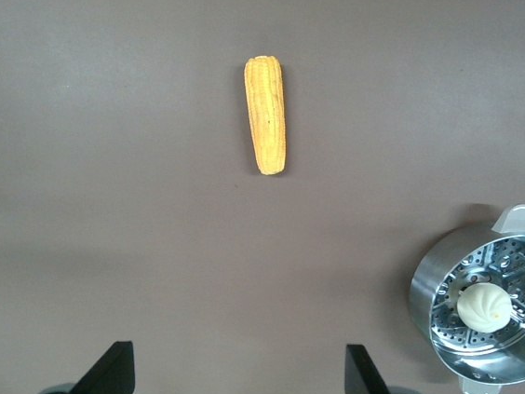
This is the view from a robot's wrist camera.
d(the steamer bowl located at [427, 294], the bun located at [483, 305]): 10 centimeters
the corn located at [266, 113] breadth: 5 centimeters
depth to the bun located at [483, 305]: 55 centimeters
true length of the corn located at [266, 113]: 16 centimeters
